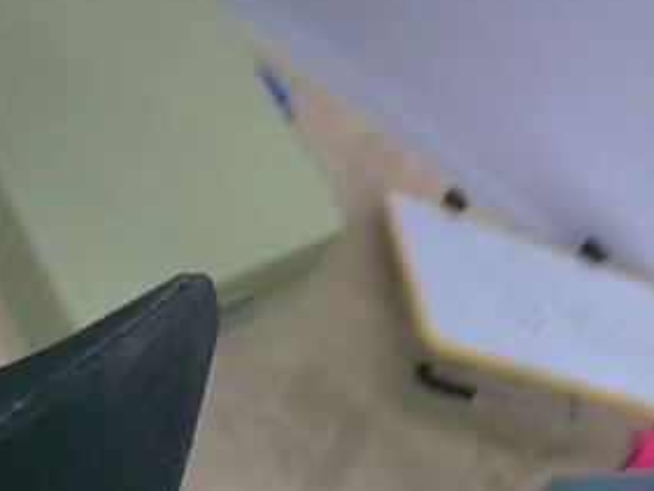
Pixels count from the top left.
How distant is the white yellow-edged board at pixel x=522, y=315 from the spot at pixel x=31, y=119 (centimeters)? About 34.7 centimeters.
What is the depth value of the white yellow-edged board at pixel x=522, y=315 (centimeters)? I'd say 64.7 centimeters.
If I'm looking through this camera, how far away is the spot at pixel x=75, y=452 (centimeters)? The camera is 10.6 centimeters from the spot at pixel x=75, y=452.
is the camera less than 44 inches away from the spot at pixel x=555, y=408 Yes
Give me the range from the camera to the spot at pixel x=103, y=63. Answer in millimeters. I'd estimate 604 millimeters.
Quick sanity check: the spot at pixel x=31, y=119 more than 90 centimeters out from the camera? No
